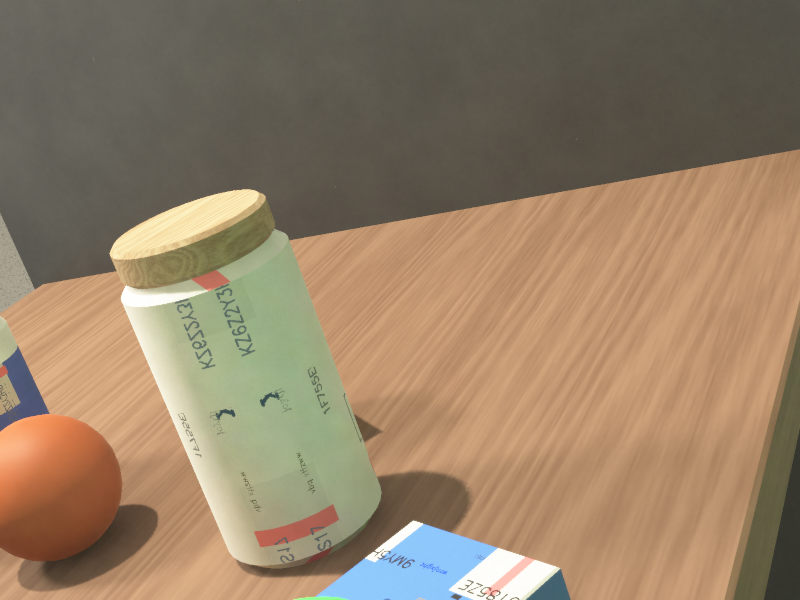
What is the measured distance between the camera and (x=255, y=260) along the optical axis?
44.2 centimetres

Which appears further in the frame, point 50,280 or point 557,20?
point 50,280

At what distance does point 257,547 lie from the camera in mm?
472

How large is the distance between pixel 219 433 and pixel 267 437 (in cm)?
1.8

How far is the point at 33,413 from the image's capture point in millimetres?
594

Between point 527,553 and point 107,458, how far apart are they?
208 millimetres

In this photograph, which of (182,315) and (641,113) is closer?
(182,315)

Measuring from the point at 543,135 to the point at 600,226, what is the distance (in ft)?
0.35

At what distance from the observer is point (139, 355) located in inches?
31.12

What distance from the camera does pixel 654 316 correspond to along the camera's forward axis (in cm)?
59.0

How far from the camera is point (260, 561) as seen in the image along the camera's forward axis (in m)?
0.47

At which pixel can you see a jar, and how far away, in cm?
(248, 378), 44.5 cm

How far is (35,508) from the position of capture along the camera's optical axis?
0.51m

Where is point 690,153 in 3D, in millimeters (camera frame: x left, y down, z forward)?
(-190, -96, 782)

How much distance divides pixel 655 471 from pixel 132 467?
11.39 inches

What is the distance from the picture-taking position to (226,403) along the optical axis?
0.45 metres

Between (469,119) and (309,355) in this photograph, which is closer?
(309,355)

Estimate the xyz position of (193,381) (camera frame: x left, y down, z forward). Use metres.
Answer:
(0.077, 0.030, 0.446)
